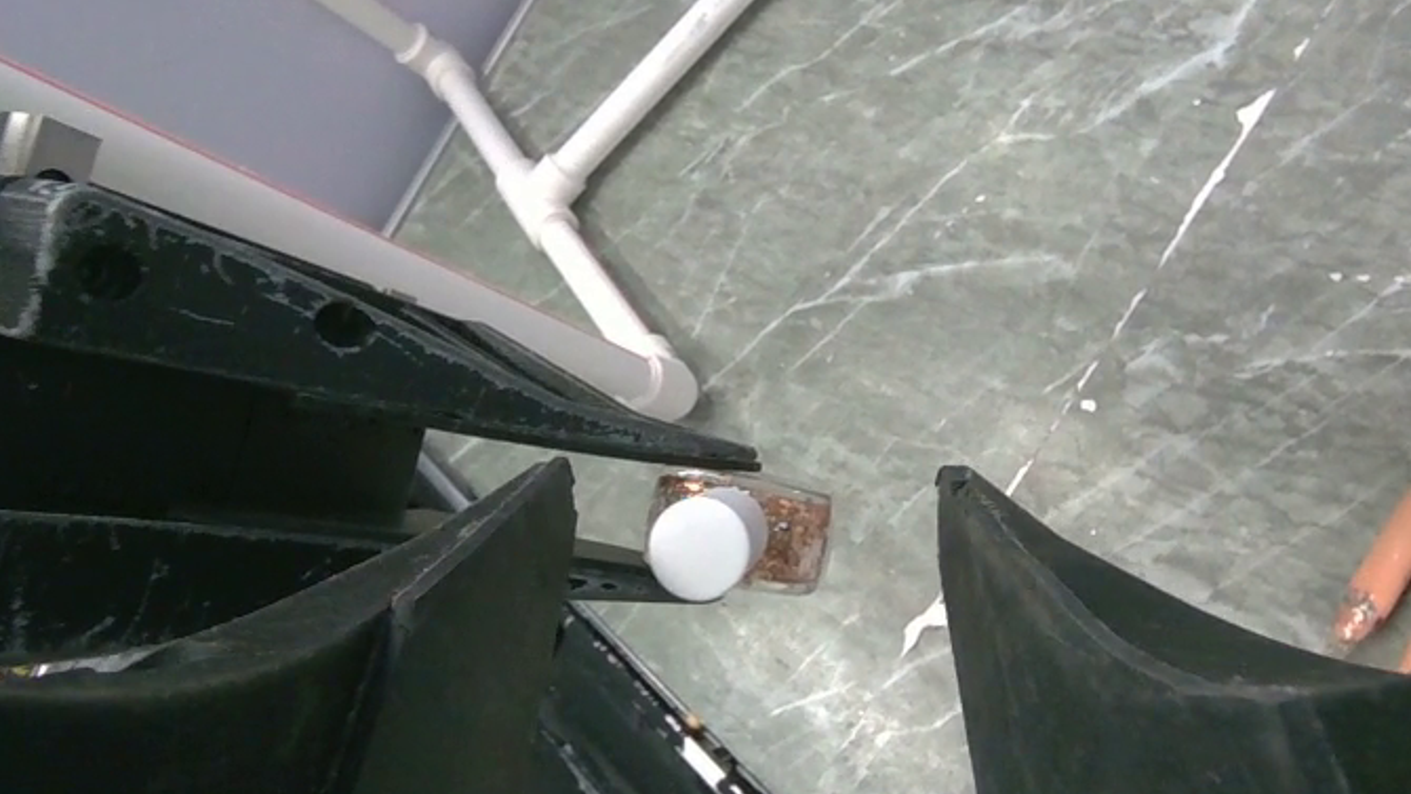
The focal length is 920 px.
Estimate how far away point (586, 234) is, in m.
0.620
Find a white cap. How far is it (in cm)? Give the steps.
Location: (708, 533)
Edges: (672, 505), (742, 575)
Size in the image = √((742 - 672)² + (575 - 505)²) = 99 px
True size ≈ 1.5 cm
Depth = focal length × true size / size in the image = 920 × 1.5 / 99 = 13.9 cm
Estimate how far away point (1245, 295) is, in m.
0.425
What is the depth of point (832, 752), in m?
0.461
